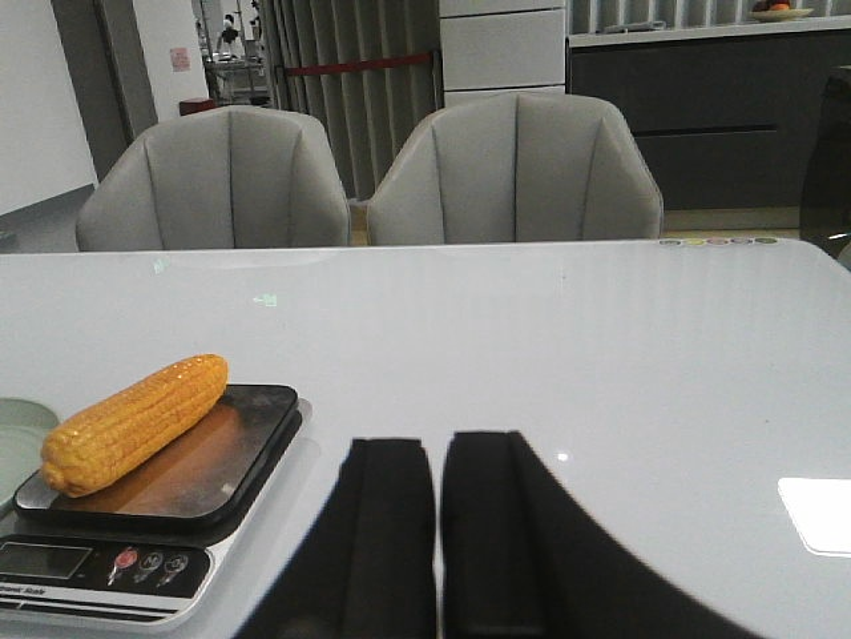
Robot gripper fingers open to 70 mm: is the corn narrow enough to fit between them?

Yes.

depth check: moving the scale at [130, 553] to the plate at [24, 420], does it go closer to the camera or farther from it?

farther

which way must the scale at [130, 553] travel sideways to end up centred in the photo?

right

